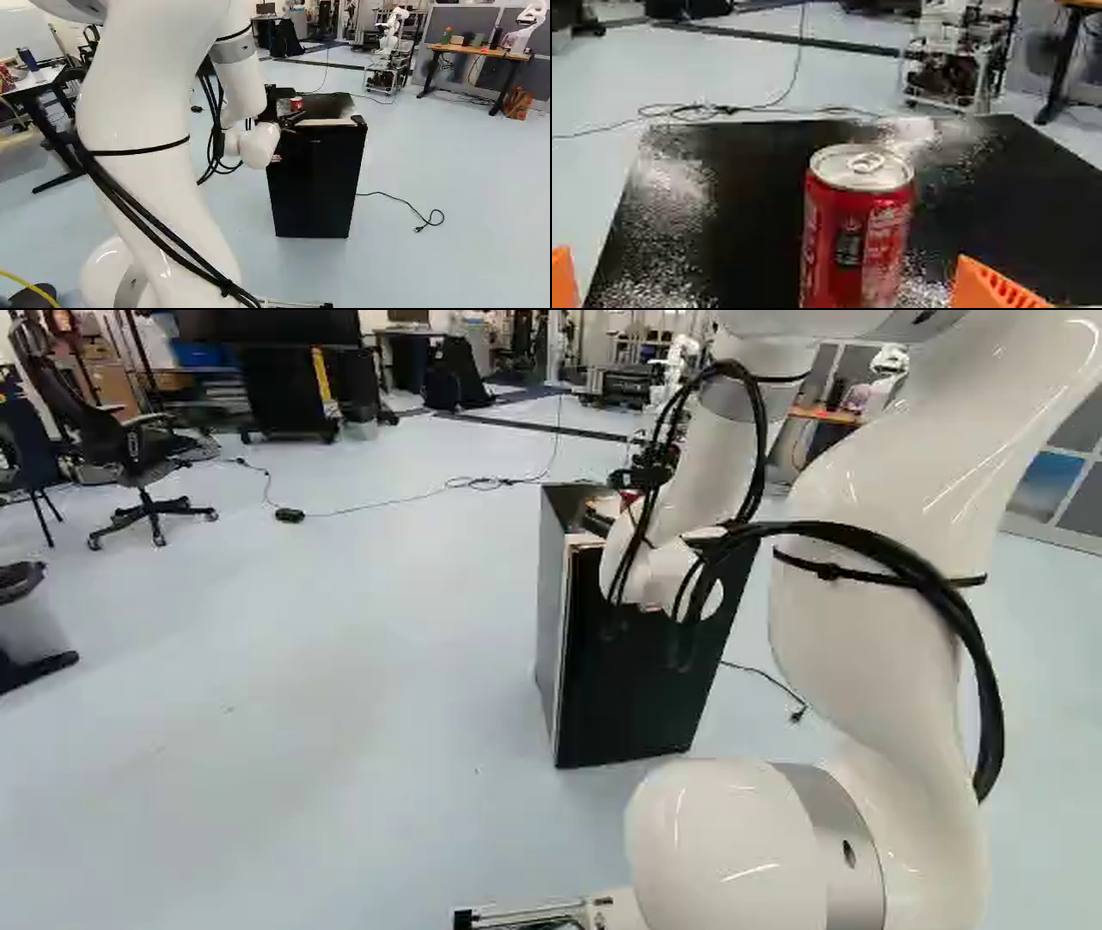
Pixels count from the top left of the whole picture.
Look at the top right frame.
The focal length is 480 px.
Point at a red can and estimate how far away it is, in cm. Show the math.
Location: (861, 255)
Endpoints: (803, 240), (905, 247)
Span in the image = sqrt((905 - 803)^2 + (247 - 240)^2) = 102 px
Physical span: about 5.2 cm
Distance from the camera = focal length * physical span / span in the image = 480 * 5.2 / 102 = 24.5 cm
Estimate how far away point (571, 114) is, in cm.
281.1
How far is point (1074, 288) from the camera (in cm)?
31.9
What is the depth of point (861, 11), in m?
6.397
